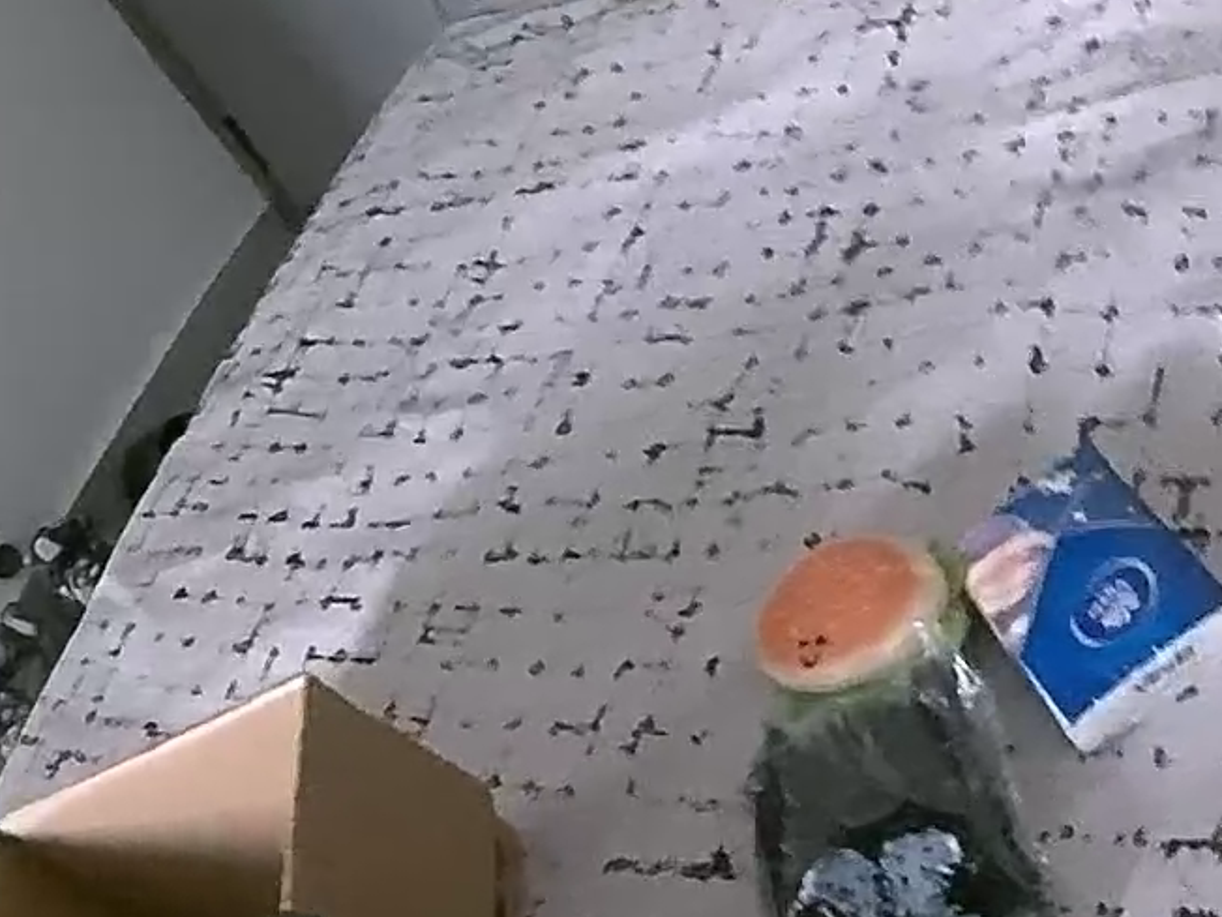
Does nudging the blue packet at (1110, 601) on its right side, as the camera sees it, move it closer or farther, relative to the watermelon plush at (846, 614)? Answer: closer
If you packed items into a bag while scanning the picture left to right, would the blue packet at (1110, 601) go in after the watermelon plush at (846, 614)? Answer: yes
